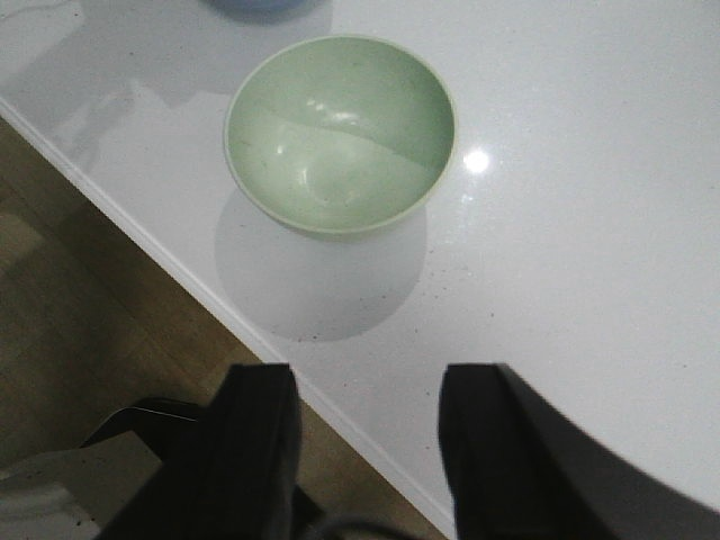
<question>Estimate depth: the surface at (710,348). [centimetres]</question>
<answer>Roughly 32.8 centimetres from the viewpoint.</answer>
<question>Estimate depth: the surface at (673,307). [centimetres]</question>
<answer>Roughly 33.7 centimetres from the viewpoint.</answer>
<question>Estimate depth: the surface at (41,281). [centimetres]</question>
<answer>Roughly 128.8 centimetres from the viewpoint.</answer>
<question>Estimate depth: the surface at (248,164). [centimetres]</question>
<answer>Roughly 32.3 centimetres from the viewpoint.</answer>
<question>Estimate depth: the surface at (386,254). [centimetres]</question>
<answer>Roughly 35.4 centimetres from the viewpoint.</answer>
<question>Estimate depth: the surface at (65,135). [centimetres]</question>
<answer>Roughly 39.4 centimetres from the viewpoint.</answer>
